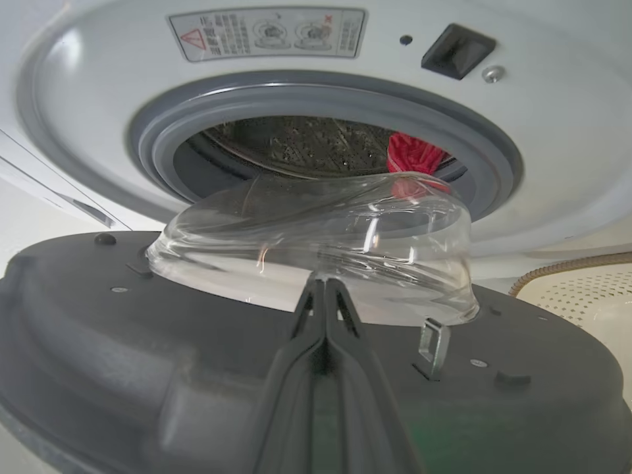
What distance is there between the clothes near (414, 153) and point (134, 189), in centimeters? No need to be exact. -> 33 centimetres
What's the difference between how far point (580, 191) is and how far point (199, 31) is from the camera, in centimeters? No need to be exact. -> 11 centimetres
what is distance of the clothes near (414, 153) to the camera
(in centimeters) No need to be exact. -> 40 centimetres
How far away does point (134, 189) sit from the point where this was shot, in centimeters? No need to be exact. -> 36 centimetres
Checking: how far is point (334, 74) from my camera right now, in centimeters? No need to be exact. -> 16 centimetres
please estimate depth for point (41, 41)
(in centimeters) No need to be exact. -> 13 centimetres
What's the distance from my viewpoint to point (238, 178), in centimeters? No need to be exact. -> 43 centimetres
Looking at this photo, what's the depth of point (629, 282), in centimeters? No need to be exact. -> 41 centimetres
